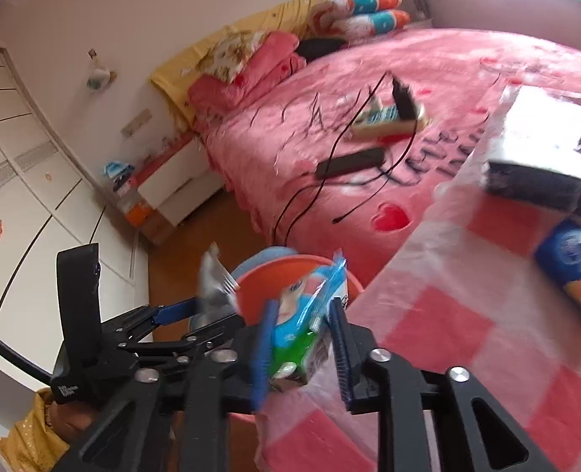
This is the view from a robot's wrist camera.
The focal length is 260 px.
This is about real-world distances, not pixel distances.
Q: Say how far the spot at [473, 330] is from the spot at [443, 126].
A: 17.9 in
Q: Say how far the spot at [296, 184] is from the spot at [202, 231].
A: 47.8 in
Q: Say how far the spot at [181, 147] is from the spot at [278, 193].
A: 48.2 in
